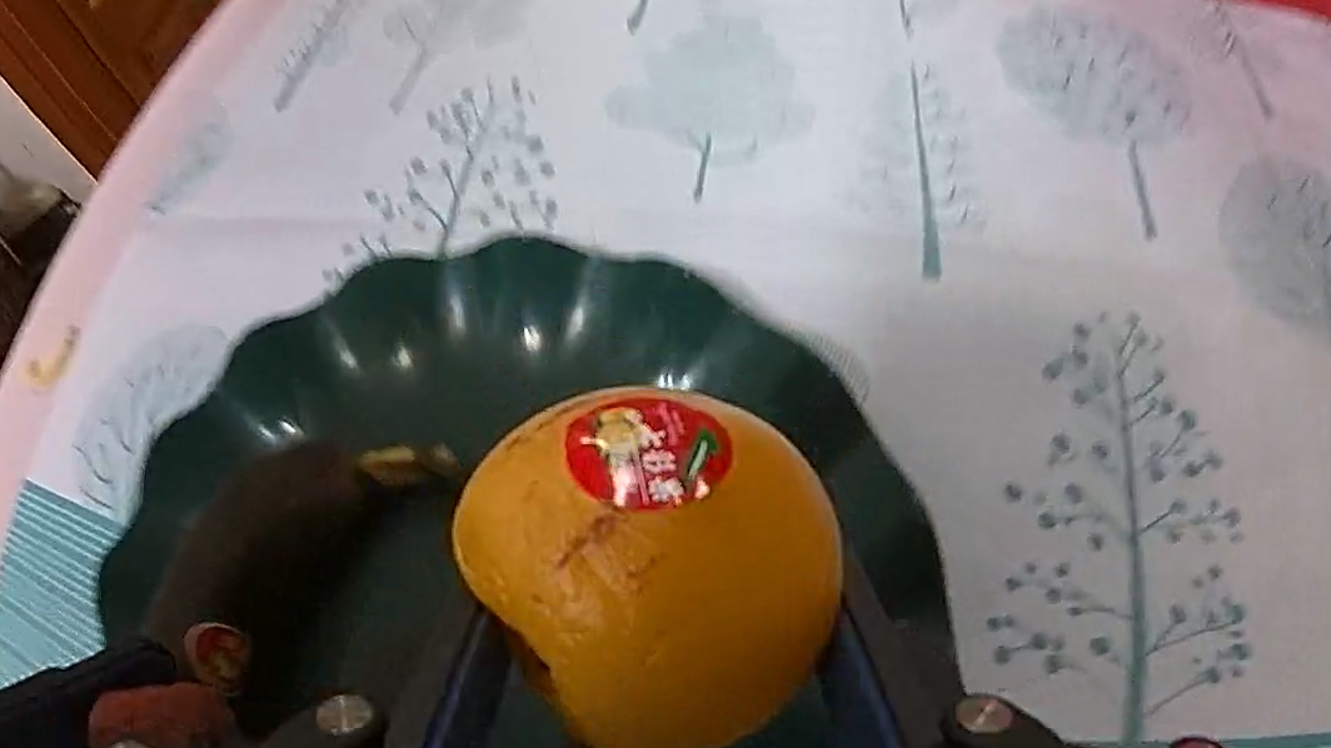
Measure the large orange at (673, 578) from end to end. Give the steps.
Physical size ≈ 5.2 cm
Endpoints: (559, 404), (767, 720)
Size in the image = √((767 − 559)² + (720 − 404)²) = 378 px
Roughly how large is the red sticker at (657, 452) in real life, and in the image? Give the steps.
Physical size ≈ 2.2 cm
Endpoints: (566, 452), (732, 452)
Size in the image = 732 − 566 = 166 px
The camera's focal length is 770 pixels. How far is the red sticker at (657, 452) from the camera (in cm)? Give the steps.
Distance from the camera = focal length × physical size ÷ size in the image = 770 × 2.2 ÷ 166 = 10.2 cm
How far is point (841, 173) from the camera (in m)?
0.244
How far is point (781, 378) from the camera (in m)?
0.189
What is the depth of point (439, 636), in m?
0.094
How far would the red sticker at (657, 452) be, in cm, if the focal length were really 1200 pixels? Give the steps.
Distance from the camera = focal length × physical size ÷ size in the image = 1200 × 2.2 ÷ 166 = 15.9 cm
